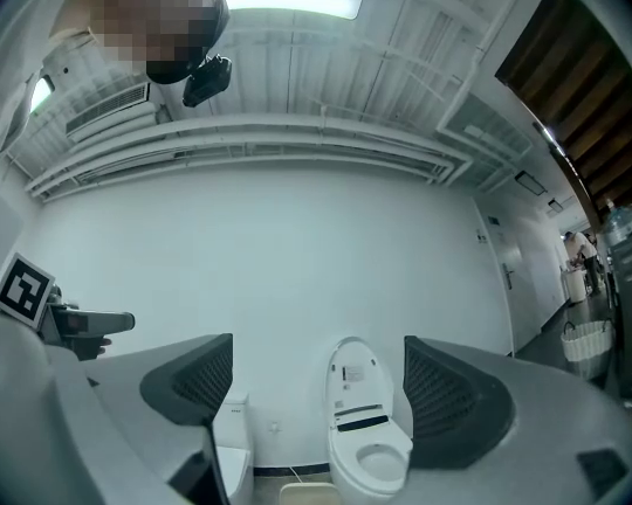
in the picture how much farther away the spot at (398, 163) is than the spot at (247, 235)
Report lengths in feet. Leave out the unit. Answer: 1.4
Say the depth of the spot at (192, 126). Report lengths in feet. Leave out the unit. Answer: 3.4
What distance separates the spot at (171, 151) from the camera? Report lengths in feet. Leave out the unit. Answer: 4.2
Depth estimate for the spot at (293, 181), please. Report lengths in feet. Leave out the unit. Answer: 5.1
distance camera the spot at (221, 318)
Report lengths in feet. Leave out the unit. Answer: 3.4
